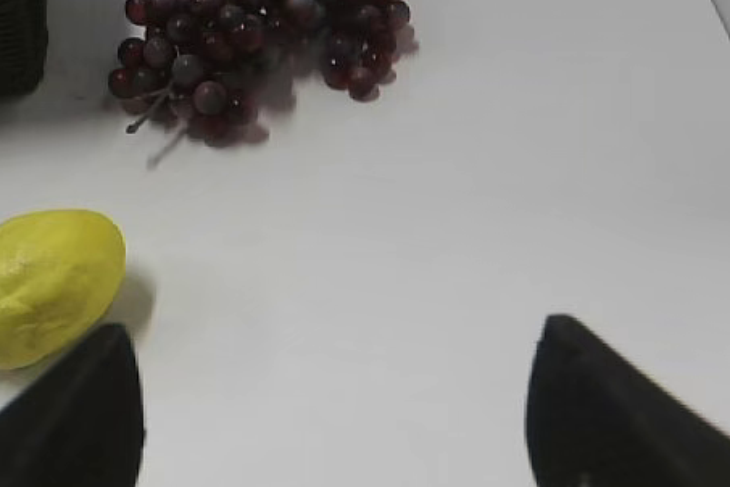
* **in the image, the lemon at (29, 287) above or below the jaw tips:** Above
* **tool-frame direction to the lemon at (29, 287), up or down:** Down
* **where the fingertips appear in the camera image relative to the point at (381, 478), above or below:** Above
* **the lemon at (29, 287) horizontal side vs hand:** Left
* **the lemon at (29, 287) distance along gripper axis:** 20.4 centimetres
